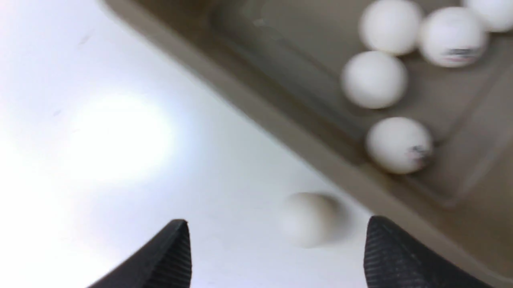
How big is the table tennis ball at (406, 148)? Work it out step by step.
True size: about 4.2 cm
Endpoints: (371, 128), (427, 161)
Apparent size = sqrt((427 - 371)^2 + (161 - 128)^2) = 65 px
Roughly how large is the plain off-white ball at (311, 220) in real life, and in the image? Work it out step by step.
True size: about 4.3 cm
Endpoints: (279, 217), (336, 223)
Apparent size = sqrt((336 - 279)^2 + (223 - 217)^2) = 57 px
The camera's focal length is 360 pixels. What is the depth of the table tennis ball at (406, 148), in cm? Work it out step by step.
Distance = focal length * true size / apparent size = 360 * 4.2 / 65 = 23.3 cm
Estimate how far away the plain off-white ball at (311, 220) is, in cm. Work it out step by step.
Distance = focal length * true size / apparent size = 360 * 4.3 / 57 = 27.2 cm
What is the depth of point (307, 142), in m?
0.19
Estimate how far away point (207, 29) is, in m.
0.29
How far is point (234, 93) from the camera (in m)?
0.20
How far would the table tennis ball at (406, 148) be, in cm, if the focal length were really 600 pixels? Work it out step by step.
Distance = focal length * true size / apparent size = 600 * 4.2 / 65 = 38.8 cm
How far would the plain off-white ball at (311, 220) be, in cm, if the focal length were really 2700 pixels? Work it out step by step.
Distance = focal length * true size / apparent size = 2700 * 4.3 / 57 = 203.7 cm
